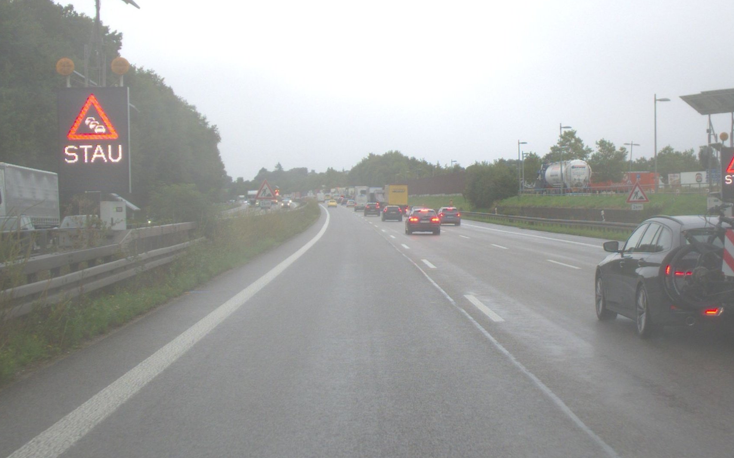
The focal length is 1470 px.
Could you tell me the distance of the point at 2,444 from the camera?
9789mm

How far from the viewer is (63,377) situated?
44.5ft

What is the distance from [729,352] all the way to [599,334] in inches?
131

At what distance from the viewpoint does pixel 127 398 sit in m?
12.1

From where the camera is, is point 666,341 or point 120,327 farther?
point 120,327

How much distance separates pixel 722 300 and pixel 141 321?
26.3 ft

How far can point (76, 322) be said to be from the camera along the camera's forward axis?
15917 millimetres

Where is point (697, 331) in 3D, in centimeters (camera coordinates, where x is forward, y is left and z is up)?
(1517, -340, -104)

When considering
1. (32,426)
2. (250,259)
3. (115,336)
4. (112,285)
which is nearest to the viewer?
(32,426)

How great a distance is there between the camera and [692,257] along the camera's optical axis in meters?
14.7

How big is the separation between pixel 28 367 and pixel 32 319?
1.96m

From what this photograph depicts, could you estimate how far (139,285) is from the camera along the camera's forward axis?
22470 mm

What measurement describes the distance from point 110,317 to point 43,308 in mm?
2258

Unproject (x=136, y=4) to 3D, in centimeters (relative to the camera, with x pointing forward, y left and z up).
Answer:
(3020, 473, 459)

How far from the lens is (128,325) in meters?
18.6

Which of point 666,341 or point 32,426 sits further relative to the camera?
point 666,341

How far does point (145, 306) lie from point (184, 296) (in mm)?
3520

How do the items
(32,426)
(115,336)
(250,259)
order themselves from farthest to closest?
(250,259)
(115,336)
(32,426)

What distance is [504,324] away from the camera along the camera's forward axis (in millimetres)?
19814

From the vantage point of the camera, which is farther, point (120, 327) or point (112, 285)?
point (112, 285)

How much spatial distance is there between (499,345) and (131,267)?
22.3 ft

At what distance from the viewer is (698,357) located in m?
15.1

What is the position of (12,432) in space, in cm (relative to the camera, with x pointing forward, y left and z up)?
(1025, 247, -140)
